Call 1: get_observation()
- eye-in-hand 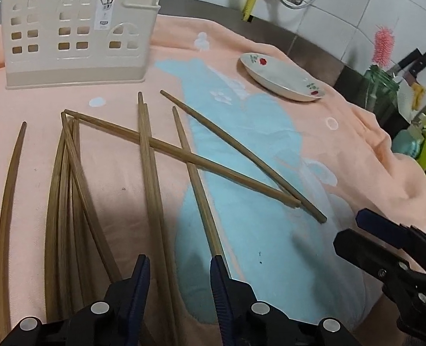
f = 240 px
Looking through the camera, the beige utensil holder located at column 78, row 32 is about 20.8 centimeters away.
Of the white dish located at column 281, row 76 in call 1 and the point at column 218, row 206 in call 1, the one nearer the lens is the point at column 218, row 206 in call 1.
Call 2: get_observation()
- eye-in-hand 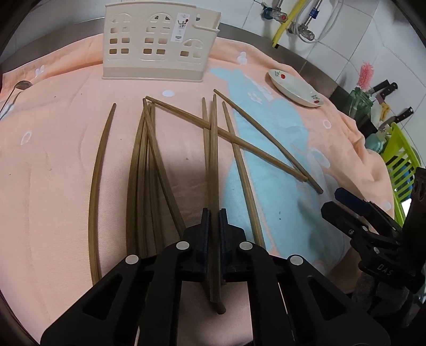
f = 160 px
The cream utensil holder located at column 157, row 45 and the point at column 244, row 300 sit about 33.4 centimeters from each other.
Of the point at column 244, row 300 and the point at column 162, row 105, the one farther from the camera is the point at column 162, row 105.
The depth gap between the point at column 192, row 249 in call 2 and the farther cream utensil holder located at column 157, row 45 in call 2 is 11.4 centimeters.
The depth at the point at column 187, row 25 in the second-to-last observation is 40.7 centimeters.
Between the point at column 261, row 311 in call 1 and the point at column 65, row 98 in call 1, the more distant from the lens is the point at column 65, row 98 in call 1.
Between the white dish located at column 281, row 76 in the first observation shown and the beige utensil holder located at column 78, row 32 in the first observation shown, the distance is 42.1 centimeters.
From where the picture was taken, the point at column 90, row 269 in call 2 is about 7.9 centimeters away.
